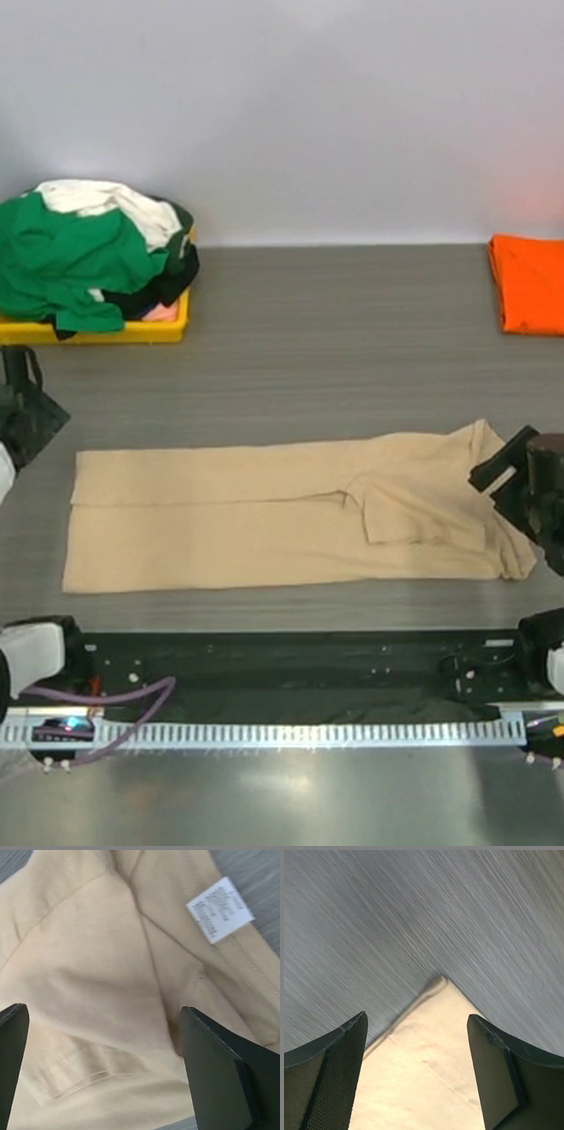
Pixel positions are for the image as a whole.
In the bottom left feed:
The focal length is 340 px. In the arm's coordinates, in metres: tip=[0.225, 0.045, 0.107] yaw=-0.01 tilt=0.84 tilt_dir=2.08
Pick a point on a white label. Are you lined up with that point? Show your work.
White label: at (219, 909)
Going straight down, the gripper lands at: (170, 979)
Error right in the picture: about 0.031 m
Error up in the picture: about 0.047 m
Picture right, in the arm's axes = (cos(yaw), sin(yaw)) = (cos(-0.01), sin(-0.01)) = (1.000, -0.010)
Picture up, in the arm's axes = (-sin(yaw), cos(yaw)) = (0.010, 1.000)
Move = error right * picture right + error up * picture up = 0.031 * (1.000, -0.010) + 0.047 * (0.010, 1.000) = (0.031, 0.047) m
Goal = tip + move = (0.225, 0.045) + (0.031, 0.047) = (0.256, 0.092) m
Distance to move = sqrt(0.031^2 + 0.047^2) = 0.056 m
Lined up (within 0.02 m)? 0.056 >= 0.02, so no
